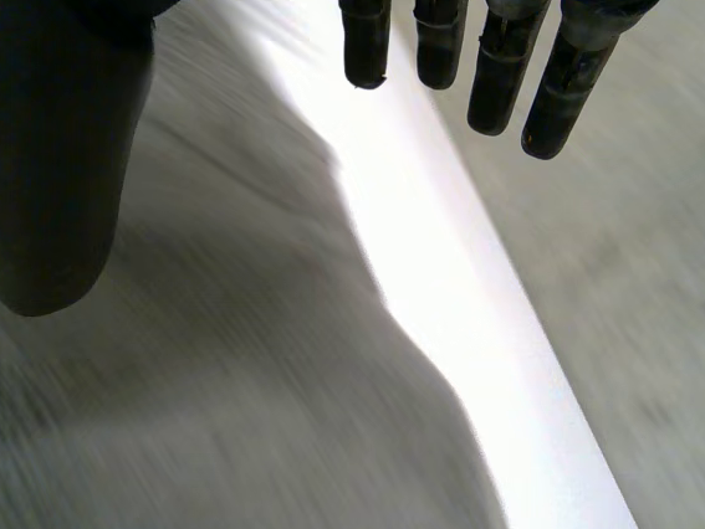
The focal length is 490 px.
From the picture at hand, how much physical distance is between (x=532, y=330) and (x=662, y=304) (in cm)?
14.4

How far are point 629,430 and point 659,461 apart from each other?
0.040m

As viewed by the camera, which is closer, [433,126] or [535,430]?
[535,430]

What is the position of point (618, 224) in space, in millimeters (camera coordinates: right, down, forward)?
(324, -49, 597)

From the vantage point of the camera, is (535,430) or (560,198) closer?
(535,430)

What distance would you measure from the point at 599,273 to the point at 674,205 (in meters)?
0.111

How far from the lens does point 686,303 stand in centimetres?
54.4

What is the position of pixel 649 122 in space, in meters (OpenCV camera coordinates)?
(0.360, -0.173, 0.591)

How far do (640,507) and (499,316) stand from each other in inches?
10.42

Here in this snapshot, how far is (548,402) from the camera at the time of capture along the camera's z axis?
0.522 m

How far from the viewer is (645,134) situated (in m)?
0.592

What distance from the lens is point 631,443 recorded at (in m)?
0.556

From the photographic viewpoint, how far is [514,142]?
69.3cm

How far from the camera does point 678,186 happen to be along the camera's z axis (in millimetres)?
564

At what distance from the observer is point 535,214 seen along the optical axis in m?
0.660

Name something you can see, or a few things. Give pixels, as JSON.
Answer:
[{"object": "towel", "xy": [200, 396]}]

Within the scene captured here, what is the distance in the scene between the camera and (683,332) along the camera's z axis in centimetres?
54.2
